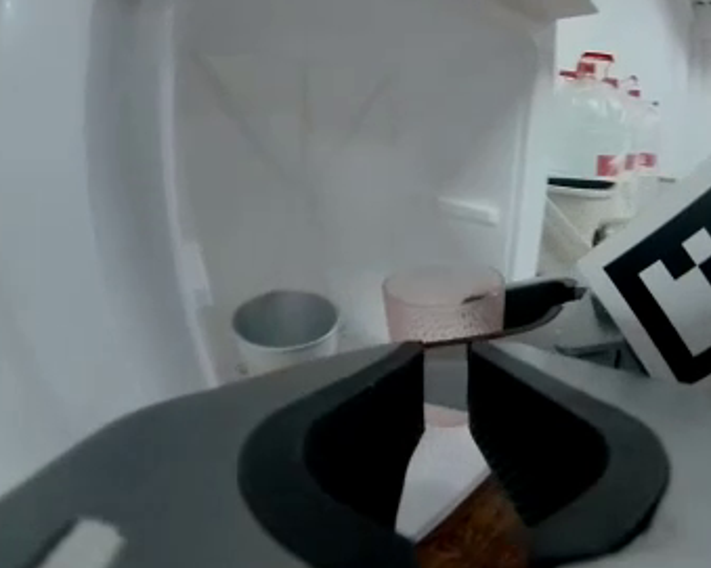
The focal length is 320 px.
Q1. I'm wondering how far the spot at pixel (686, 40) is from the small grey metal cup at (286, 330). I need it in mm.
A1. Close to 4960 mm.

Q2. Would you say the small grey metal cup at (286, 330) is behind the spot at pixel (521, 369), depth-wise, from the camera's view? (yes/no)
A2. Yes.

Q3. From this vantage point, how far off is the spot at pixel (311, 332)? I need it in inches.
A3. Close to 10.2 in.

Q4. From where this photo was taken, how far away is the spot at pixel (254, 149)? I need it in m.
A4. 0.264 m or so.

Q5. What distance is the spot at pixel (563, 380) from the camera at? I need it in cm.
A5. Looks like 7.0 cm.

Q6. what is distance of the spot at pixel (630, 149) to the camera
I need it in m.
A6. Roughly 0.650 m.

